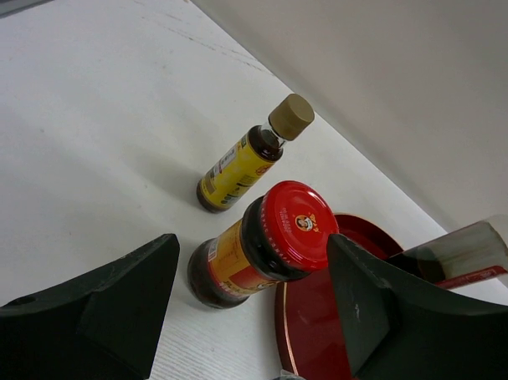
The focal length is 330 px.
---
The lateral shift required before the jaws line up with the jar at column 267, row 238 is 0.3 inches to the right.
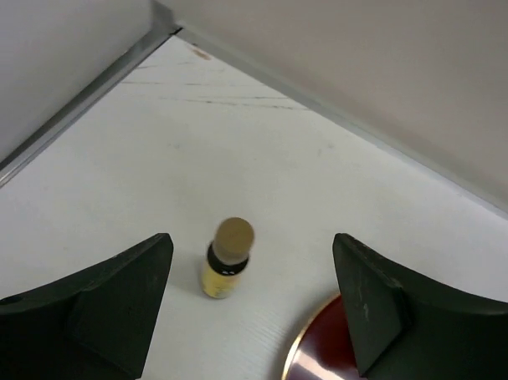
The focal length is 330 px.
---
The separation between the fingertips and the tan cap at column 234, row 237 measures 3.3 inches.
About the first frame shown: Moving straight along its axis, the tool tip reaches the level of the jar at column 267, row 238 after 1.3 inches.
